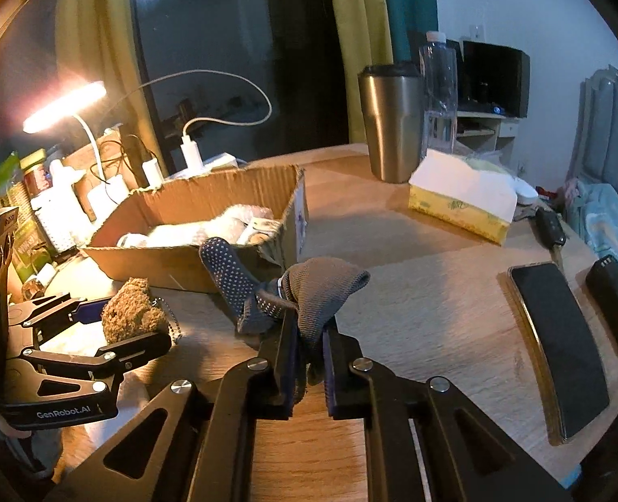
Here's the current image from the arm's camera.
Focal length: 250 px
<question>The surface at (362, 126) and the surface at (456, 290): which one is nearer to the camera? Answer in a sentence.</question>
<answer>Between the surface at (362, 126) and the surface at (456, 290), the lens is nearest to the surface at (456, 290).</answer>
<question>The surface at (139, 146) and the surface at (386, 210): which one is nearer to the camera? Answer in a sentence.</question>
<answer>Between the surface at (139, 146) and the surface at (386, 210), the lens is nearest to the surface at (386, 210).</answer>
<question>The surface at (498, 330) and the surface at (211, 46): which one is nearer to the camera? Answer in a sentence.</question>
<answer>Between the surface at (498, 330) and the surface at (211, 46), the lens is nearest to the surface at (498, 330).</answer>
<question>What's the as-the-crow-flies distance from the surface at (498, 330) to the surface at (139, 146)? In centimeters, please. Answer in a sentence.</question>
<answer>distance from the surface at (498, 330) to the surface at (139, 146) is roughly 72.5 centimeters</answer>
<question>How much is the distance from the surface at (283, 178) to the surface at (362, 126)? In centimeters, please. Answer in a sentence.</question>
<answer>The distance separating the surface at (283, 178) and the surface at (362, 126) is roughly 70.6 centimeters.</answer>
